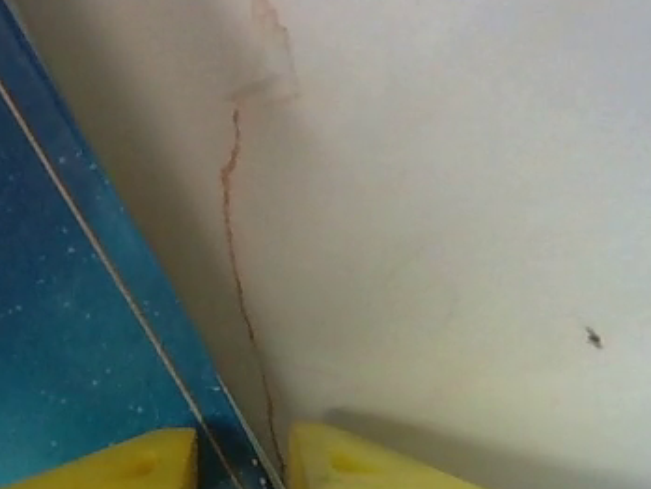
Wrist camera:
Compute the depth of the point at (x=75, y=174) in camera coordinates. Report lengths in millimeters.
about 79 millimeters
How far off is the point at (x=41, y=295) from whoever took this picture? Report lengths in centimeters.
about 8.1 centimeters
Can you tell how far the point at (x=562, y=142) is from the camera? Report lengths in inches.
about 2.6 inches
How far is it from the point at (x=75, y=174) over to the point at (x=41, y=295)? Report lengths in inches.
about 0.6 inches
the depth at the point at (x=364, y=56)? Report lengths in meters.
about 0.069 meters
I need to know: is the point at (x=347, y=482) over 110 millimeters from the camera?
no
